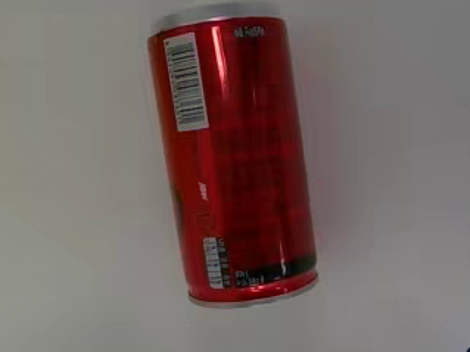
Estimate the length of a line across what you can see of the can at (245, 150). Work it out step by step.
True size ≈ 5.1 cm
Edges: (166, 162), (303, 143)
Apparent size = √((303 - 166)² + (162 - 143)²) = 138 px
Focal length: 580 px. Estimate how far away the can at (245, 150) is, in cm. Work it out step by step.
Depth = focal length × true size / apparent size = 580 × 5.1 / 138 = 21.4 cm
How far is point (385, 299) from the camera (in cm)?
24.1
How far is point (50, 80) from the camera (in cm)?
27.2
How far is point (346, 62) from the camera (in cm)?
23.0
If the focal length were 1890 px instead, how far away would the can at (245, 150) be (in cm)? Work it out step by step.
Depth = focal length × true size / apparent size = 1890 × 5.1 / 138 = 69.8 cm
